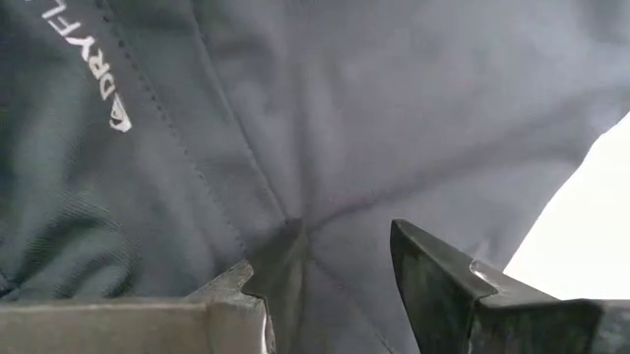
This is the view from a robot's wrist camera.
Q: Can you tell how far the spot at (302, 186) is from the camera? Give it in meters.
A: 0.131 m
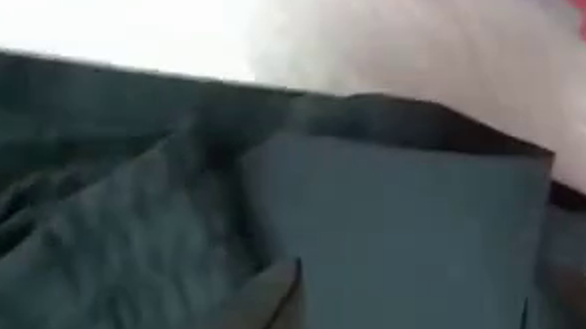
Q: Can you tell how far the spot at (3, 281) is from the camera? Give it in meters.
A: 0.197 m
